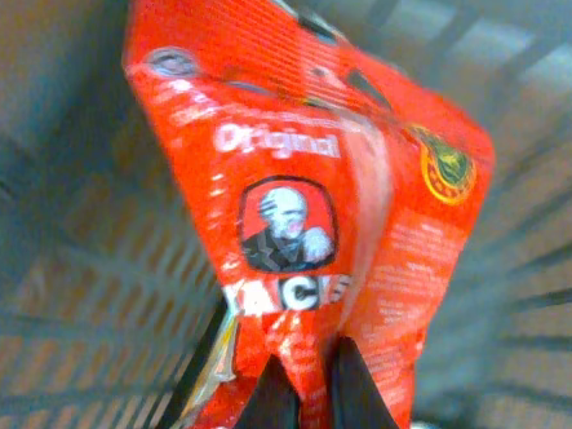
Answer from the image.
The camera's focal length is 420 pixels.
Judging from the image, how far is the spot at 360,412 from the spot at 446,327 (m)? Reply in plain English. Approximately 0.340 m.
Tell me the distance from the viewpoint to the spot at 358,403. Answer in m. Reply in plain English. It's roughly 0.066 m from the lens.
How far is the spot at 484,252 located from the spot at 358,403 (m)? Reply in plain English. Around 0.364 m.
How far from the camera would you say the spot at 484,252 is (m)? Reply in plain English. Somewhere near 0.383 m.
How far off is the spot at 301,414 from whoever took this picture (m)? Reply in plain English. That's 0.076 m.
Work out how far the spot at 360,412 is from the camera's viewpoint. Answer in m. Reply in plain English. It's roughly 0.064 m from the lens.
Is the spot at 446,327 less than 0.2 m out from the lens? no
